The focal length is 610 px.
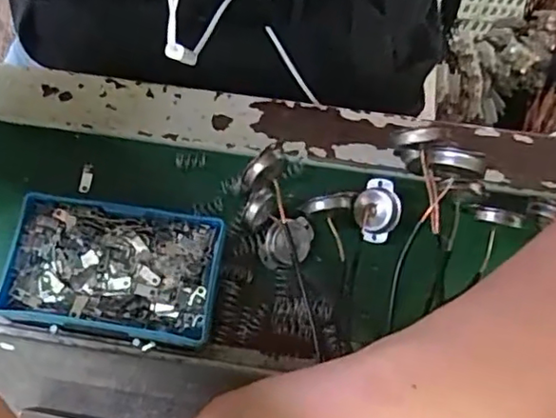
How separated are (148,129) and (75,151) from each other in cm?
4.7

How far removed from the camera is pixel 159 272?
1.094 ft

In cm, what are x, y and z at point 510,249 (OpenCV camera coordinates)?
(12.0, 2.1, 32.8)

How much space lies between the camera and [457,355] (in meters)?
0.21

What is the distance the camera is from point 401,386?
0.20 m

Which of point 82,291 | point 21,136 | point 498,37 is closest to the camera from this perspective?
point 82,291

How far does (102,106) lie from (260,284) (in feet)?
0.49

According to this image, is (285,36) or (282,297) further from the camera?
(285,36)

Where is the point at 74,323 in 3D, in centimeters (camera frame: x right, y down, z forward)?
(-10.9, 6.1, 31.6)

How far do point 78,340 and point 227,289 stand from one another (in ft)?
0.28

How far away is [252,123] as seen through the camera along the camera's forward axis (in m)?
0.38

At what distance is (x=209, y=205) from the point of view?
1.165ft

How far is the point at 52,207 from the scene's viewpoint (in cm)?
33.5

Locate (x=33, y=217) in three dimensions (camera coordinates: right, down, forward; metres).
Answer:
(-0.138, 0.005, 0.331)

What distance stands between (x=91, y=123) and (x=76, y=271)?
9.8cm

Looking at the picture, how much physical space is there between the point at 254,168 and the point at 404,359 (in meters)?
0.13

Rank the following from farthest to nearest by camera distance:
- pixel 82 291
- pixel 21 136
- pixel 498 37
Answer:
pixel 498 37, pixel 21 136, pixel 82 291

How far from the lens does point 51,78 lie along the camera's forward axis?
0.38m

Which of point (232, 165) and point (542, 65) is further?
point (542, 65)

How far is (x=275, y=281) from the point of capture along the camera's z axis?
0.35 meters

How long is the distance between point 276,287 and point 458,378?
0.15 metres

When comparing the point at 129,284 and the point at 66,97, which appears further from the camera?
the point at 66,97

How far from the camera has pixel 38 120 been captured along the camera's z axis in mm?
368
